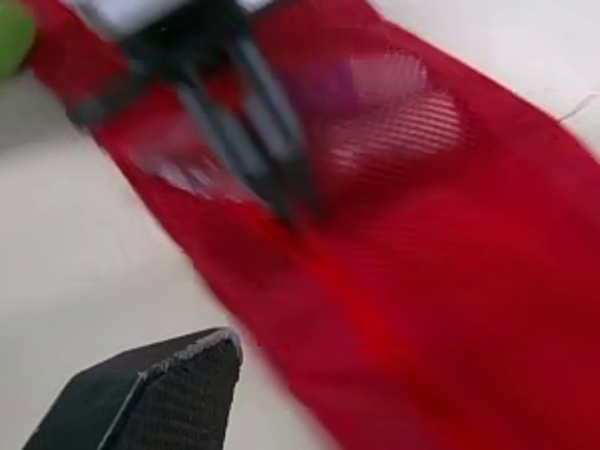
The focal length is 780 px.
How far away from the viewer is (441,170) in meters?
0.349

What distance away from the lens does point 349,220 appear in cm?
32.9

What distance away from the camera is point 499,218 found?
328 mm

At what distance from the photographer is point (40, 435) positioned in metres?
0.071

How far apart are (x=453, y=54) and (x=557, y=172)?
10.7 centimetres

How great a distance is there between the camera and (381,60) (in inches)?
15.00

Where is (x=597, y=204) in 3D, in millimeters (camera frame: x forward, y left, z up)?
(335, -133, 10)

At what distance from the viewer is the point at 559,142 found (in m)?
0.363

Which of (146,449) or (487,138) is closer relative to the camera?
(146,449)

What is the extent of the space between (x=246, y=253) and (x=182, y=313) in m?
0.036

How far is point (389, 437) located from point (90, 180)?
178 mm

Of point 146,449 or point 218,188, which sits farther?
point 218,188

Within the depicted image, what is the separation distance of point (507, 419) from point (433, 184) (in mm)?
119

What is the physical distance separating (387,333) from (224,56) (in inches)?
4.87

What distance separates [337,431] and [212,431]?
0.179 meters

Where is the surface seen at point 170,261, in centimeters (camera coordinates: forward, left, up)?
(32.2, 5.1, -1.5)

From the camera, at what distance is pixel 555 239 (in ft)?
1.051

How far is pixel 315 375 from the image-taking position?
28.1cm

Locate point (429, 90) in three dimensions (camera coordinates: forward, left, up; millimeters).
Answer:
(372, -62, 64)

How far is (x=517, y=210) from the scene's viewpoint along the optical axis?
33.2 cm
